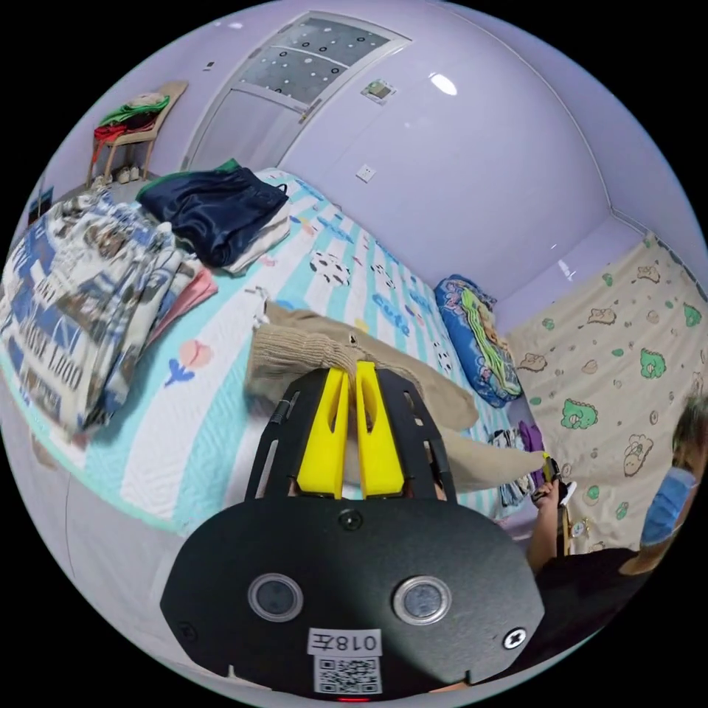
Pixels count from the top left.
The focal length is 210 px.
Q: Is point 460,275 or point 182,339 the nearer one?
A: point 182,339
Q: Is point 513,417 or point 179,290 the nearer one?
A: point 179,290
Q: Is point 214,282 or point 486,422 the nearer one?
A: point 214,282
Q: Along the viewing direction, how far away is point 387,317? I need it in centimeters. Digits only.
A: 84.8
